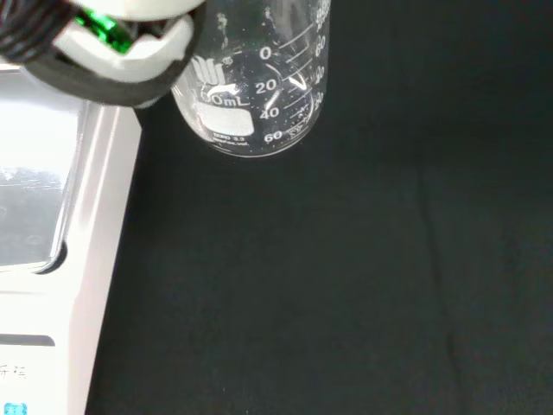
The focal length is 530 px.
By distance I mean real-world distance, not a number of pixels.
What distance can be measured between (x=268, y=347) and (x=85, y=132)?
17.6cm

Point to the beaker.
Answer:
[259, 86]

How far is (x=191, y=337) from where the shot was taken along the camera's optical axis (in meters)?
0.335

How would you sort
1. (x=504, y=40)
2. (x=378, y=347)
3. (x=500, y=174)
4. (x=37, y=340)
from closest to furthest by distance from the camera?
(x=37, y=340) → (x=378, y=347) → (x=500, y=174) → (x=504, y=40)

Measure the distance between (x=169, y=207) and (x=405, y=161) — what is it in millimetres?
171

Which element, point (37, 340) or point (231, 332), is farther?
point (231, 332)

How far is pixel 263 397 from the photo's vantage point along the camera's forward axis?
1.044ft

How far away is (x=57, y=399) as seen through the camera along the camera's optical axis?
0.916 feet

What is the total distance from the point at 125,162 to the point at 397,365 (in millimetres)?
227

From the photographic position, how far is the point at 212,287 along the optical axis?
34.9 centimetres

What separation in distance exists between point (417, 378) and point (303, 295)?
3.31 inches

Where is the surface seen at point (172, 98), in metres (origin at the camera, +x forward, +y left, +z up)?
(0.422, 0.085, 0.087)

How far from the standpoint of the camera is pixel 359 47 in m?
0.423

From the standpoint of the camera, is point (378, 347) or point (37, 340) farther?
point (378, 347)

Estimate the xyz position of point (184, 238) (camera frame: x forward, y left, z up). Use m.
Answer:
(0.365, 0.065, -0.021)

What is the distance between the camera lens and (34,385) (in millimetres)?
280

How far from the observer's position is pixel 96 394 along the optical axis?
32.2 cm

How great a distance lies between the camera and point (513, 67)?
1.325 ft
